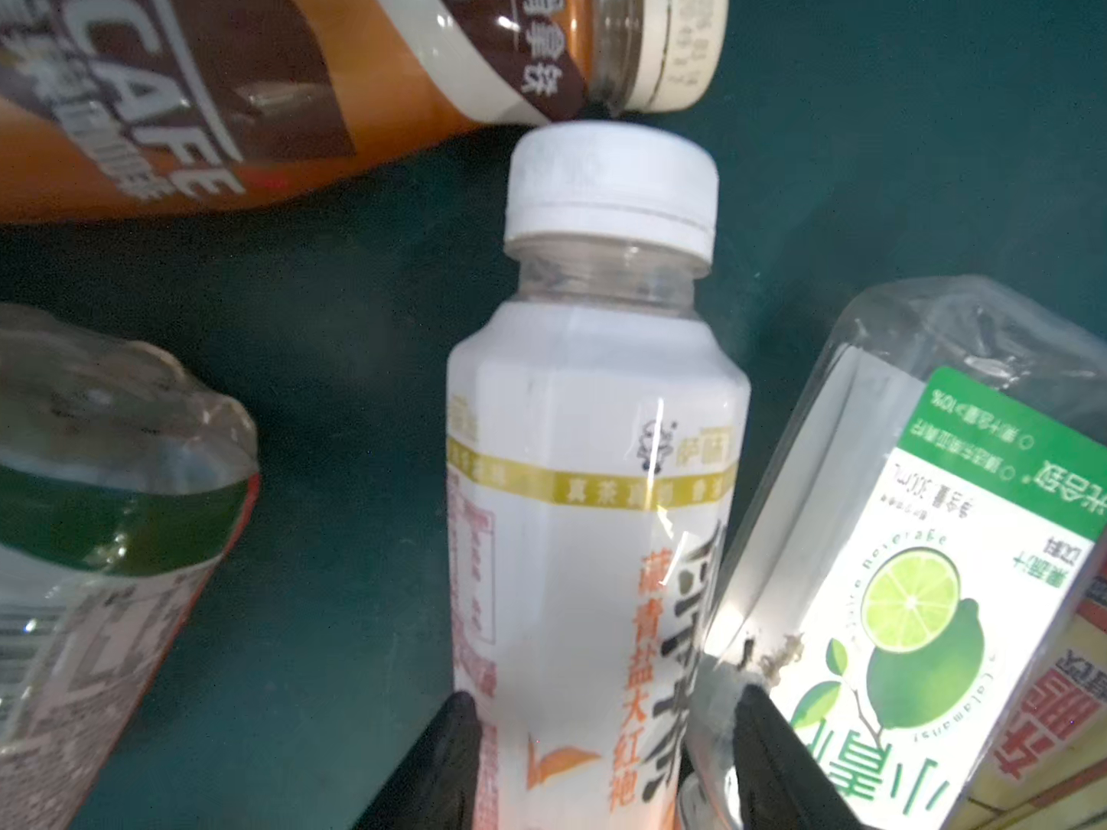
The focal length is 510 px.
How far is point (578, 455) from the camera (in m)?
0.08
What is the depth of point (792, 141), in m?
0.13
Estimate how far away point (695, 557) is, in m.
0.09
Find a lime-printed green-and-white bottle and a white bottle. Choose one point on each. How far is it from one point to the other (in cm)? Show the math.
Lime-printed green-and-white bottle: at (936, 548), depth: about 10.9 cm
White bottle: at (588, 468), depth: about 7.8 cm
Gap across the image: about 7.5 cm
Depth gap = 10.9 - 7.8 = 3.1 cm
Total distance = sqrt(gap across the image^2 + depth gap^2) = sqrt(7.5^2 + 3.1^2) = 8.1 cm
